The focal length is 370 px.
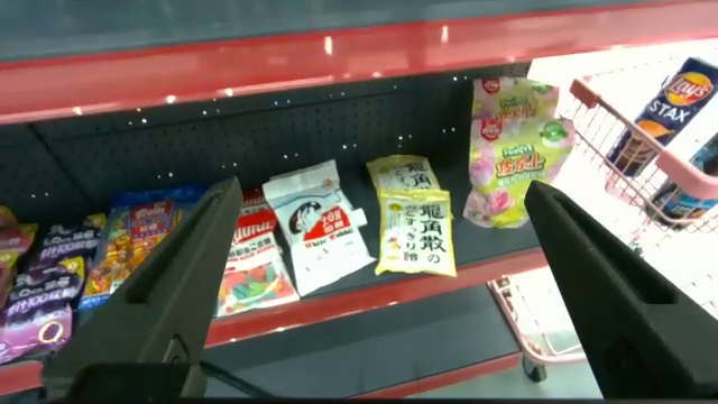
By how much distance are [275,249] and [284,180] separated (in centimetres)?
13.8

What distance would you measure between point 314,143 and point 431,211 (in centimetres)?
25.9

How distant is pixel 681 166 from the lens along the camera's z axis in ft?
1.616

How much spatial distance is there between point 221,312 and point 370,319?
0.493 m

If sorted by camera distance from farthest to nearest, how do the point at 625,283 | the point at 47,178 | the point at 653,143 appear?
the point at 47,178, the point at 653,143, the point at 625,283

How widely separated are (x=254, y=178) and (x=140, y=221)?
8.42 inches

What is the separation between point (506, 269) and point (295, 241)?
0.370 metres

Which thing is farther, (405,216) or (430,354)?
(430,354)

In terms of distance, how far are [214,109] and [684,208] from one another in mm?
732

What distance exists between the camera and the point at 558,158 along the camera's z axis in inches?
23.54

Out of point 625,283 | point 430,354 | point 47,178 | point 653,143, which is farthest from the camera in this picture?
point 430,354

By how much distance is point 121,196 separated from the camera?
0.669m

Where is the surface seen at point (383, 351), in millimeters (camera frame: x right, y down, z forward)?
(64, 350, 912)

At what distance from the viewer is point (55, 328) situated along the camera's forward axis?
20.78 inches

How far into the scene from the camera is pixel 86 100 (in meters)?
0.266

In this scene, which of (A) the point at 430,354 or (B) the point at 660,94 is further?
(A) the point at 430,354

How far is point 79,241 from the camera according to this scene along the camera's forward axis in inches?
24.86

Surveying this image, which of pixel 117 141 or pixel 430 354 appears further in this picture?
pixel 430 354

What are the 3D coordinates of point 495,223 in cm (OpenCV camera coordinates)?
(25.1, 2.4, 66.8)

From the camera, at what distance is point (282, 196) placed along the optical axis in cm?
65.4

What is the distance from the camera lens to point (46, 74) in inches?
10.06

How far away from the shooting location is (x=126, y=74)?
26.5 cm

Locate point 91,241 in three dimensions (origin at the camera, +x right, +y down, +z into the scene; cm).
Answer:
(-45.8, 5.3, 63.0)
